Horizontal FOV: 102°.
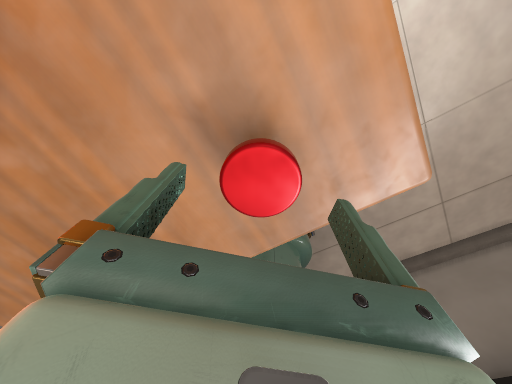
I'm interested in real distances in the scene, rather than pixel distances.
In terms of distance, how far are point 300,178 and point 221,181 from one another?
65mm

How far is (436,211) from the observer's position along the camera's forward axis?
1.17 meters

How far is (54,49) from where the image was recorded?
184mm

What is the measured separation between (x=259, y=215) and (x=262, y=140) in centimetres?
6.6

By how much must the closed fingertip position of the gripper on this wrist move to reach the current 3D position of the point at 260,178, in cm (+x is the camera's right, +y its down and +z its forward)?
(0.0, -1.2, 1.6)

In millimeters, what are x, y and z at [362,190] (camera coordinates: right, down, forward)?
(126, -2, 244)

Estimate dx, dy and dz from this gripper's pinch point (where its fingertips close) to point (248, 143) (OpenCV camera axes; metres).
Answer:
(-0.010, -0.038, 0.007)

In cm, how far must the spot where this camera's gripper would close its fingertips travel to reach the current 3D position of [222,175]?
3.8

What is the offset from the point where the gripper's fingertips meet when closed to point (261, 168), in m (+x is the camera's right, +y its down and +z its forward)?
(0.000, -0.020, 0.011)

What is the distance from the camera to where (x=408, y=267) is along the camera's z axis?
4.284ft

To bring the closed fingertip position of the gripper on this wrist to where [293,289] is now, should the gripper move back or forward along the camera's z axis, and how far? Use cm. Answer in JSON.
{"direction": "back", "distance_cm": 9.4}

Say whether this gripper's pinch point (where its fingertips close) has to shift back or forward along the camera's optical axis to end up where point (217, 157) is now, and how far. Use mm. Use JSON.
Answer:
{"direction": "forward", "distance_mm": 76}

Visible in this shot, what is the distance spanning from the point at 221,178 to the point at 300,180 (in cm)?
6.5

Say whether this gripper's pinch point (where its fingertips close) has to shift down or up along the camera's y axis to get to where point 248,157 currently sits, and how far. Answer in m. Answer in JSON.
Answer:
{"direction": "up", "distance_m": 0.028}

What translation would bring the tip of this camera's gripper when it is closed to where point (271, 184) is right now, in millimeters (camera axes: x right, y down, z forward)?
(9, -7, 18)

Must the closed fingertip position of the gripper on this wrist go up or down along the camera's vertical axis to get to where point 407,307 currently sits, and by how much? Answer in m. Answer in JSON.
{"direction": "down", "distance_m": 0.034}

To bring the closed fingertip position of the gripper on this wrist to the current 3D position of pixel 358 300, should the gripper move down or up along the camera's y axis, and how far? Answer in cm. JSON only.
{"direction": "down", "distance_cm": 3.1}

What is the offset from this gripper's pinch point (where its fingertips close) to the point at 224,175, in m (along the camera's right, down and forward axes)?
(-0.030, -0.014, 0.015)

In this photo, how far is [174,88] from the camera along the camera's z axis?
19.7 cm

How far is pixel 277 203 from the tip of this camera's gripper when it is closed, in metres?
0.03
